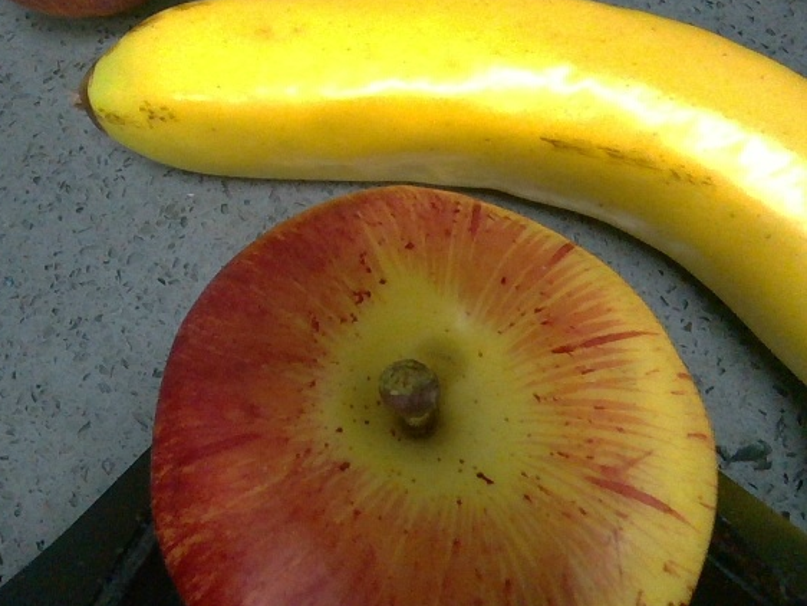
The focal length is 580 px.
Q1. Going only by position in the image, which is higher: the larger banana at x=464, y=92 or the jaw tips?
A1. In the image, the larger banana at x=464, y=92 appears higher than the jaw tips.

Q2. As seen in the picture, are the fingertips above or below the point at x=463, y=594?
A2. The fingertips appear above the point at x=463, y=594 in the picture.

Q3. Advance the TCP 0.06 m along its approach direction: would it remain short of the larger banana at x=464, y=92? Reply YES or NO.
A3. NO

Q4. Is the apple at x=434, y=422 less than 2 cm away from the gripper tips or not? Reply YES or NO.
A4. NO

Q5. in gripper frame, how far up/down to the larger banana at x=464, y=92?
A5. It's 0.047 m up in the gripper's frame.

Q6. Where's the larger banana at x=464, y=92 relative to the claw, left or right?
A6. Right, I think.

